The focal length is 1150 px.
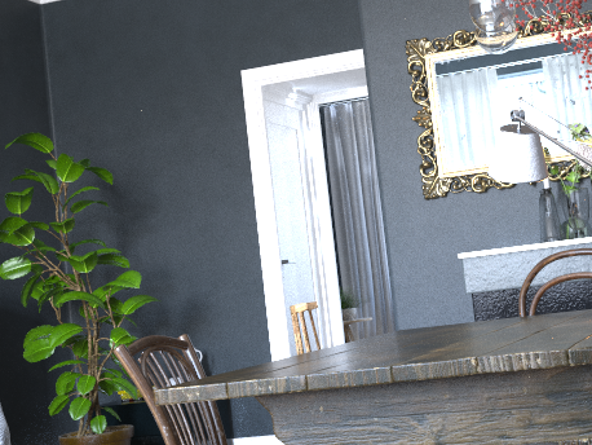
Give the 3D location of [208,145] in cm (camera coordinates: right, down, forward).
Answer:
(-53, -47, 714)

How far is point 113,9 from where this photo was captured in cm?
741

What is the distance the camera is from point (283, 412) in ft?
7.64

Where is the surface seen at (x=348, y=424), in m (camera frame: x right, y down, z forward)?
(0.10, 0.40, 2.28)

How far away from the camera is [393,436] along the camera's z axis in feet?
7.35

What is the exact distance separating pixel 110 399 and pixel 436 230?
286 cm

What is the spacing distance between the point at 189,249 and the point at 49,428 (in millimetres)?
1352

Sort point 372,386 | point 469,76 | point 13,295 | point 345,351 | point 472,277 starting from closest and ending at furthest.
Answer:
point 372,386 → point 345,351 → point 472,277 → point 469,76 → point 13,295

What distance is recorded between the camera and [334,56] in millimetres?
6796

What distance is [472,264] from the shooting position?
15.5ft

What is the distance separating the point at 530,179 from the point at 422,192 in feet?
10.9

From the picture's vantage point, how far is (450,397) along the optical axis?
220 cm

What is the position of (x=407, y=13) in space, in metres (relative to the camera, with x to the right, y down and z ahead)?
(0.54, -1.01, 5.48)

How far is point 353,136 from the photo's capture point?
459 inches

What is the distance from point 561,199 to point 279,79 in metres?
2.46

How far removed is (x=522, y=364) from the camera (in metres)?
1.97

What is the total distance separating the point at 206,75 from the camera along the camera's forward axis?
715 cm

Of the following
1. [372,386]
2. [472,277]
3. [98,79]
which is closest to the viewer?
[372,386]

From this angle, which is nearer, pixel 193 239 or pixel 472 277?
pixel 472 277

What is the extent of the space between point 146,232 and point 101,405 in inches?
43.8

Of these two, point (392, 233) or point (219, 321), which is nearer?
point (392, 233)

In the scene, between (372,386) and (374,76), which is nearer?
(372,386)

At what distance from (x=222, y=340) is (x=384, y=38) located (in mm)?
2395
